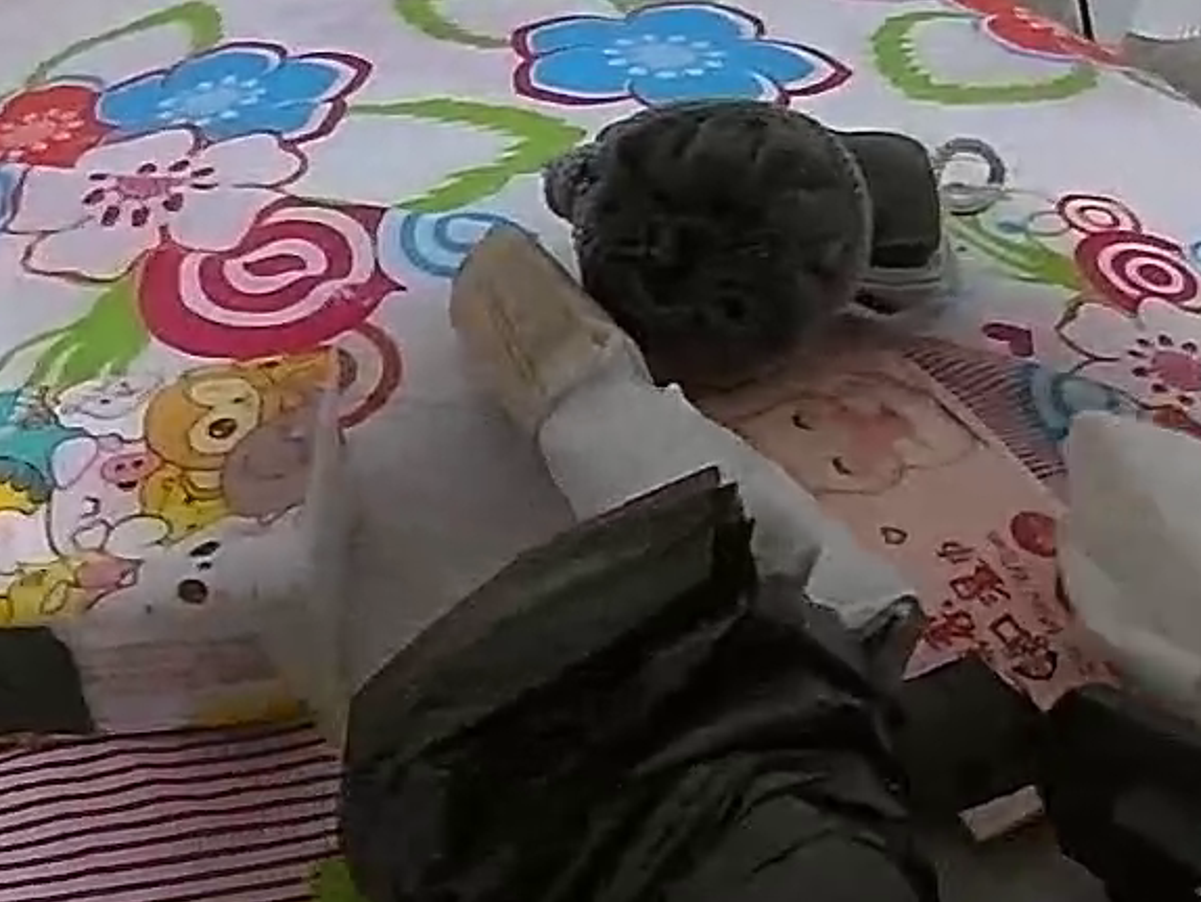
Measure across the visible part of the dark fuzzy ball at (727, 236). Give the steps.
Real size ≈ 4.0 cm
Edges: (655, 109), (794, 353)
Apparent size = √((794 − 655)² + (353 − 109)²) = 281 px
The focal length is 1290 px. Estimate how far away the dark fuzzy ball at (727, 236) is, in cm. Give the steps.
Depth = focal length × real size / apparent size = 1290 × 4.0 / 281 = 18.4 cm
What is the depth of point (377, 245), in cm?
23.4
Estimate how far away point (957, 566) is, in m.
0.16
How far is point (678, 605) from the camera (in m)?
0.11
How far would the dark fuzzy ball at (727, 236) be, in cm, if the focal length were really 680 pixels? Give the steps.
Depth = focal length × real size / apparent size = 680 × 4.0 / 281 = 9.7 cm
